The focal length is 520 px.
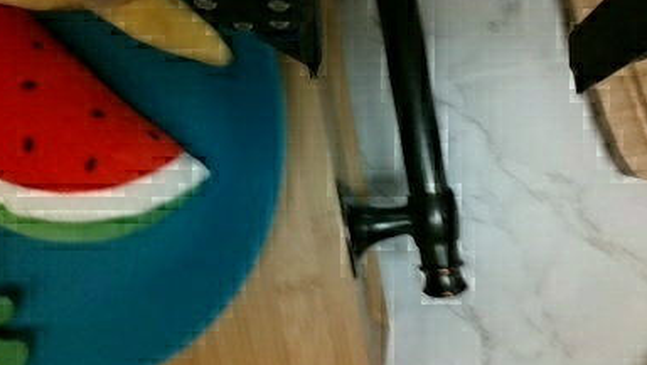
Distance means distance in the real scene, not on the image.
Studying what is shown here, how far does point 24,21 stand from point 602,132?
322mm

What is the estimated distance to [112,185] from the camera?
203mm

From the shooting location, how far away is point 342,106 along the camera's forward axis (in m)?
0.339

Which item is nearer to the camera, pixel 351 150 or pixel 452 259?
pixel 452 259

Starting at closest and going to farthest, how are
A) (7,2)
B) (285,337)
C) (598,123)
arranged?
(7,2) → (285,337) → (598,123)

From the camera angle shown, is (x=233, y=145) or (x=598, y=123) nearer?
(x=233, y=145)

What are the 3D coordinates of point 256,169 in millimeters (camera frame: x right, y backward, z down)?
(-28, -219, -6)

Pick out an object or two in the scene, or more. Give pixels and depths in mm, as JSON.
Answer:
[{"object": "mount", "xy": [379, 226], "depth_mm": 265}]

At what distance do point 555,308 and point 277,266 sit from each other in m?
0.213

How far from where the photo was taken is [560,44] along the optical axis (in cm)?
33.0

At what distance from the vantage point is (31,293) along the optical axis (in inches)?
9.79

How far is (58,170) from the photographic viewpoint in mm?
197

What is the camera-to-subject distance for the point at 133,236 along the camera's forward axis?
0.243m

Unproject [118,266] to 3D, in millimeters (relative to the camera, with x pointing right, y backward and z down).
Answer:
(-94, -245, 39)

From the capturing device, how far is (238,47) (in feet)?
0.715

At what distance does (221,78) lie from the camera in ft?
0.742

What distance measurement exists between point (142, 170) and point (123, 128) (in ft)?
0.059

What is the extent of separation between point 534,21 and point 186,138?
23.5cm
